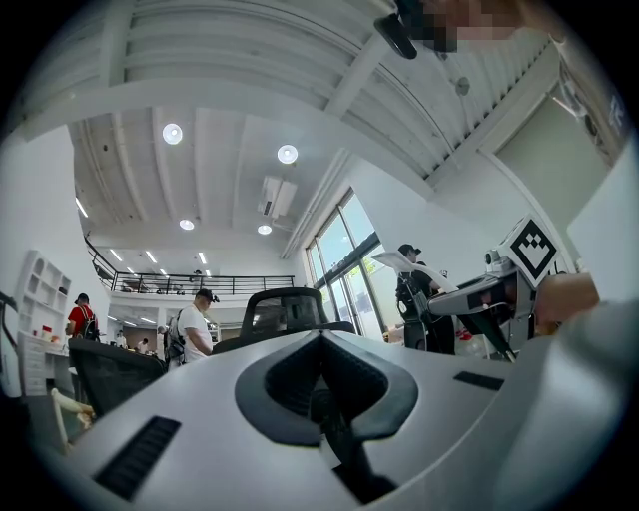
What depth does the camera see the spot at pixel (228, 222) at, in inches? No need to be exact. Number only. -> 201
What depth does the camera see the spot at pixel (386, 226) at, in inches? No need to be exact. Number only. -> 108
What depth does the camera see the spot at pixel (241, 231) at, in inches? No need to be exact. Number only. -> 218
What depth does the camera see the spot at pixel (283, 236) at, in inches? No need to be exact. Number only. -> 244
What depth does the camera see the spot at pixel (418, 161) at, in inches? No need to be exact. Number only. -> 66
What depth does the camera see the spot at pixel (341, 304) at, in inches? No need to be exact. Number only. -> 170
